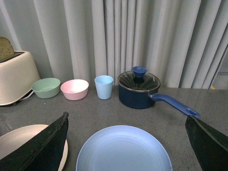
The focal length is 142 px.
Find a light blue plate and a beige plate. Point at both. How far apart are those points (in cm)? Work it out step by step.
Light blue plate: at (123, 150), depth ≈ 38.2 cm
Beige plate: at (21, 139), depth ≈ 39.8 cm
Offset in the image plane ≈ 28.7 cm
Depth offset = 39.8 − 38.2 = 1.6 cm
Straight-line distance = √(offset in the image plane² + depth offset²) = √(28.7² + 1.6²) = 28.7 cm
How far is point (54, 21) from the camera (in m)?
0.58
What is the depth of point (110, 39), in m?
0.58
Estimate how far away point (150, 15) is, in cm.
56.0
